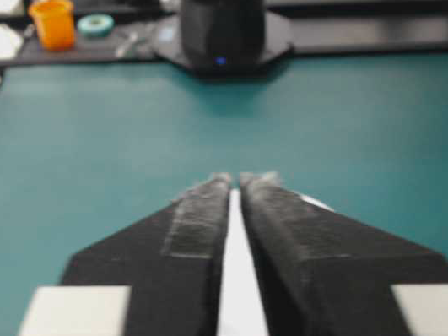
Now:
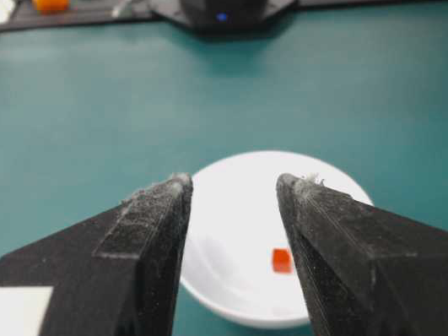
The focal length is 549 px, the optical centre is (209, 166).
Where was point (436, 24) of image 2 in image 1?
[424, 75]
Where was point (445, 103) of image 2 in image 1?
[431, 150]
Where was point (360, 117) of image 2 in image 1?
[350, 161]
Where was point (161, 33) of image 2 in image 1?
[162, 74]
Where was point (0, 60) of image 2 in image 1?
[7, 93]
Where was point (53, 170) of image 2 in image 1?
[54, 202]
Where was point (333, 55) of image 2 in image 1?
[326, 101]
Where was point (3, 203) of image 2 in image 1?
[5, 231]
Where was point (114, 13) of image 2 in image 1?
[118, 54]
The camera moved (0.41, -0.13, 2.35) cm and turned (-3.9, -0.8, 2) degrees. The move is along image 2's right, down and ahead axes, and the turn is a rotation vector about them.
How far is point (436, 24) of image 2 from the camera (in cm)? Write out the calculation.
Match in image 1: (424, 75)
Lens distortion: small
Without the rotation = (424, 75) rotated by (3.9, 0.8, -2) degrees = (432, 28)
Disparity in x = 432 − 436 = -4 px, too small to triangulate
Depth ≈ 69.3 cm
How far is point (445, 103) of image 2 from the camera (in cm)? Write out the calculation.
Match in image 1: (431, 150)
Lens distortion: small
Without the rotation = (431, 150) rotated by (3.9, 0.8, -2) degrees = (440, 104)
Disparity in x = 440 − 445 = -5 px, too small to triangulate
Depth ≈ 57.4 cm
